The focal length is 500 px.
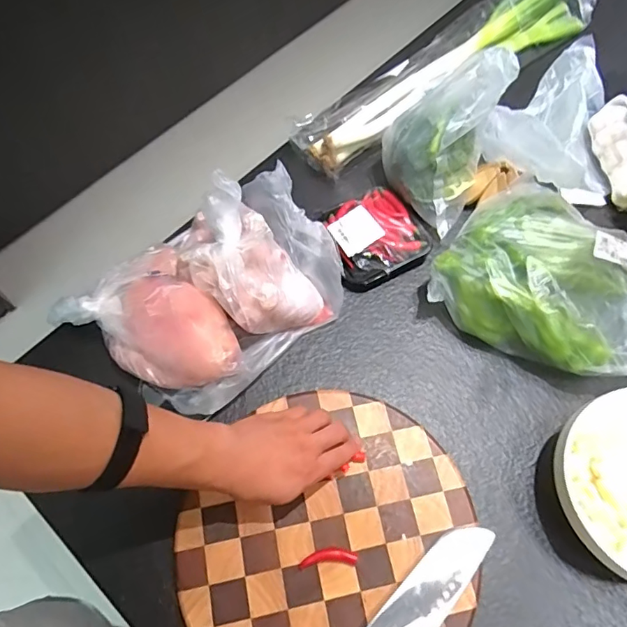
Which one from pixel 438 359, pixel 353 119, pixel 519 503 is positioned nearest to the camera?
pixel 519 503

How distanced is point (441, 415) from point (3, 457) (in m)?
0.46

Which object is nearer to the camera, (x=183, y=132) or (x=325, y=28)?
(x=183, y=132)

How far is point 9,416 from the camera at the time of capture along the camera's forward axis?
327 millimetres

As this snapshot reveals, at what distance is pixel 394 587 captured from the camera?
51.1 centimetres

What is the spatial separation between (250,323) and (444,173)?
33.2 cm

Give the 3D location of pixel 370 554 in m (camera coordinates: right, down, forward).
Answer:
(0.060, 0.255, 0.524)

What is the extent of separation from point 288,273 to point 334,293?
6.6cm

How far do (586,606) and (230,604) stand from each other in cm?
37.2

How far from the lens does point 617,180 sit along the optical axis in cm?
73.1

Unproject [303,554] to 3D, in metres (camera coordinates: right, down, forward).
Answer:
(-0.011, 0.255, 0.524)

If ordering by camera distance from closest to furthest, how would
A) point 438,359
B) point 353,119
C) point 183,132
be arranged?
point 438,359
point 353,119
point 183,132

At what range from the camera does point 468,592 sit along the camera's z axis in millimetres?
509

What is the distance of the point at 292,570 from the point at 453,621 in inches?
6.67

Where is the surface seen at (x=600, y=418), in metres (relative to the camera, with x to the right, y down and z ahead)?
(0.311, 0.114, 0.538)

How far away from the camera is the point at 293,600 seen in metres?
0.51

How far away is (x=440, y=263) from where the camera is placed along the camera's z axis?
2.052 ft

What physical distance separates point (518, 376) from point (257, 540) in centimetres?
37.4

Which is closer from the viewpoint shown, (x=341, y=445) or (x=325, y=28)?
(x=341, y=445)

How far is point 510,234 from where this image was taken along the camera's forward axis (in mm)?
625

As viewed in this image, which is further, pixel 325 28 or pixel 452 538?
pixel 325 28

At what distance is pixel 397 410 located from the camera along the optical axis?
0.59 metres

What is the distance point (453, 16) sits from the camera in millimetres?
916
